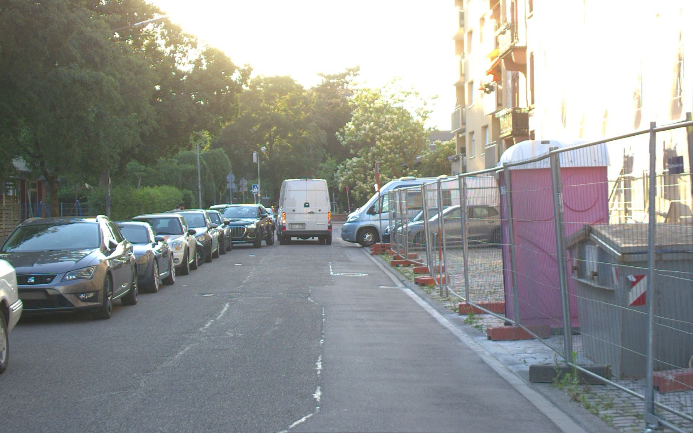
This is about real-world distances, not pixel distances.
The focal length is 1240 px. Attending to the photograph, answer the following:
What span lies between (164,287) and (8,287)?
1134 cm

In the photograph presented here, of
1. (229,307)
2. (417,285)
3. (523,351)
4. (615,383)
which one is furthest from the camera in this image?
(417,285)

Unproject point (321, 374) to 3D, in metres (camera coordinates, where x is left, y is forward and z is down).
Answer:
(0.21, 11.33, 1.48)

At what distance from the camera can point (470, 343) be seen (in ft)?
46.9

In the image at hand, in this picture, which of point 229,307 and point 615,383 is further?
point 229,307

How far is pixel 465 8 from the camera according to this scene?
2918 inches

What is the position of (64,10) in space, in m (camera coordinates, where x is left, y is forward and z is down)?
(6.07, 26.81, -4.35)

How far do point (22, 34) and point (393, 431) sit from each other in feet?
66.0

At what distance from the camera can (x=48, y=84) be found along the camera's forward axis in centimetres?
2769

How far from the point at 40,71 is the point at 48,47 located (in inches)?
22.9

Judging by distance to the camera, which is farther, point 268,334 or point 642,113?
point 642,113

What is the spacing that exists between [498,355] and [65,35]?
17891mm

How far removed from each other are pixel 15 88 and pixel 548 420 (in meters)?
21.8

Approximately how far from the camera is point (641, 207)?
87.8ft

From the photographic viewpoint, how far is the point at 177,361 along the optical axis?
39.7ft

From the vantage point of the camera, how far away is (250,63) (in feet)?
180

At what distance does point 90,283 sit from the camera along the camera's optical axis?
645 inches

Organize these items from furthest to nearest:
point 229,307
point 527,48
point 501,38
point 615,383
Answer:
point 501,38
point 527,48
point 229,307
point 615,383

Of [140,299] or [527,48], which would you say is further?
[527,48]

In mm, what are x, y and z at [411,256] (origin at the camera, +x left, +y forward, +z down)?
(-1909, 34988, 1235)

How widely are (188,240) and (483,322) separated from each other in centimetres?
1308

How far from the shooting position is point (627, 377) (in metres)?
10.5

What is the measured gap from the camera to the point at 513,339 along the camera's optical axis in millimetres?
13947
